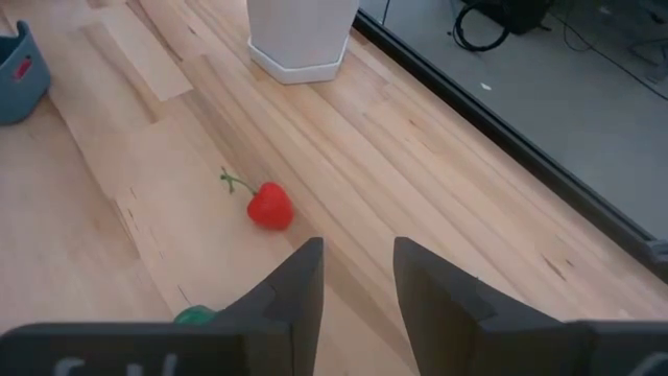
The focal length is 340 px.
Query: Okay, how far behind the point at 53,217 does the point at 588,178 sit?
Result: Depth difference is 122 cm.
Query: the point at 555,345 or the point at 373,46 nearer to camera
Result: The point at 555,345 is the nearer one.
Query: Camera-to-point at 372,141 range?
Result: Looks like 39 cm.
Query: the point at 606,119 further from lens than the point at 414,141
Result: Yes.
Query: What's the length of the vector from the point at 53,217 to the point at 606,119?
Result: Close to 225 cm.
